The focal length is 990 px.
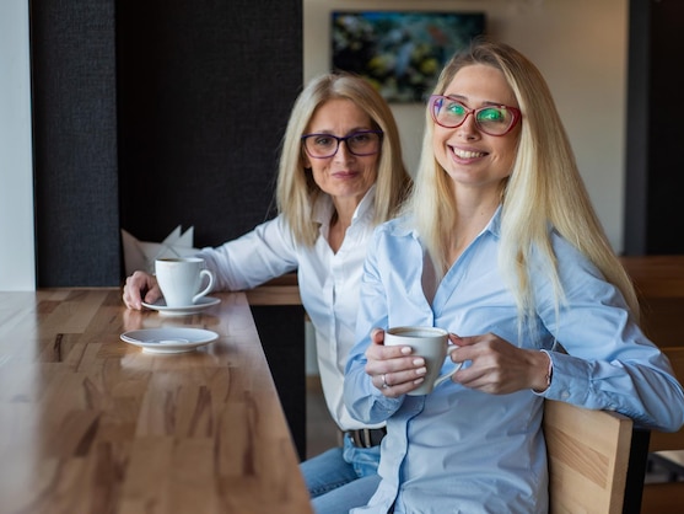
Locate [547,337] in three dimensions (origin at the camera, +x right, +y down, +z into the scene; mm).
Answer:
(339, 133, 1632)

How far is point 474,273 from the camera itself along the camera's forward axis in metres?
1.65

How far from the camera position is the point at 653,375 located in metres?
1.45

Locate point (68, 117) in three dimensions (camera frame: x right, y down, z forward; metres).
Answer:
(-0.65, -0.33, 2.37)

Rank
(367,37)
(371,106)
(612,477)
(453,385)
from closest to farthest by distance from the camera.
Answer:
(612,477), (453,385), (371,106), (367,37)

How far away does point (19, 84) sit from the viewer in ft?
7.65

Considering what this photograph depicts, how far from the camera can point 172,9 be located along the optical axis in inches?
103

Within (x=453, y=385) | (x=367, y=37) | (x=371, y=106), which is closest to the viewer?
(x=453, y=385)

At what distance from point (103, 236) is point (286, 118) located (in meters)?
0.60

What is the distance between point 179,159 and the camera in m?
2.66

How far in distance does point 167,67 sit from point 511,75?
1257 millimetres

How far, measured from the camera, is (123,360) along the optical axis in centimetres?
148

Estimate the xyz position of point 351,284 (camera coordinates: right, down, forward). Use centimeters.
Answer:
(2, 6, 213)

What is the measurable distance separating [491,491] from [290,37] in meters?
1.52

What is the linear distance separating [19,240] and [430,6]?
472 cm

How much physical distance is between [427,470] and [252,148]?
133 cm

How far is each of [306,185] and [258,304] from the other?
0.32m

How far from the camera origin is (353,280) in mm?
2133

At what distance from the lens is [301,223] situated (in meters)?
2.26

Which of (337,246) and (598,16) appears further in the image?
(598,16)

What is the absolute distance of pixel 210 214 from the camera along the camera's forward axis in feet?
8.83

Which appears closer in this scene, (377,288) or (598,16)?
(377,288)

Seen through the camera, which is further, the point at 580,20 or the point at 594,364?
the point at 580,20
